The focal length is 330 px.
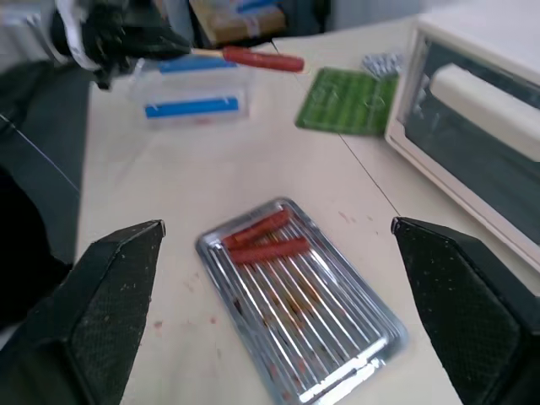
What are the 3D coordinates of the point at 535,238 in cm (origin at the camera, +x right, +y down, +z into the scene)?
(26.9, 3.7, 32.5)

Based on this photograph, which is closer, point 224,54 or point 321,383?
point 321,383

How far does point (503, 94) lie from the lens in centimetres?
28.1

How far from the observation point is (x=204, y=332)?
336 millimetres

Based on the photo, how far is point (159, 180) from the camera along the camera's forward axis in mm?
492

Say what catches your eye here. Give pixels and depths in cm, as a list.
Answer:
- tray (351, 358): 30.8 cm

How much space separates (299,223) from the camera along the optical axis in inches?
16.21

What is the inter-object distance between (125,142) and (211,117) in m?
0.150

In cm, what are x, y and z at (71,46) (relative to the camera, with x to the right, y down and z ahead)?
(-18.9, -15.2, 32.4)

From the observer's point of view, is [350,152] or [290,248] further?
[350,152]

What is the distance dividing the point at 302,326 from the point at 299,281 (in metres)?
0.050

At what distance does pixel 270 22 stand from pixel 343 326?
40.76 inches

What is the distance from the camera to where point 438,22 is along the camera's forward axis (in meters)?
0.338

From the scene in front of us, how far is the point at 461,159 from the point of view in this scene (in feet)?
1.248

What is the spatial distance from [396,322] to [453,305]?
28.4cm

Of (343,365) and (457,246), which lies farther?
(343,365)

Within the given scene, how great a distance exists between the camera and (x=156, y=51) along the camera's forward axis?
0.335m

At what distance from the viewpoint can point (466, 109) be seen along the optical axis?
30.3cm
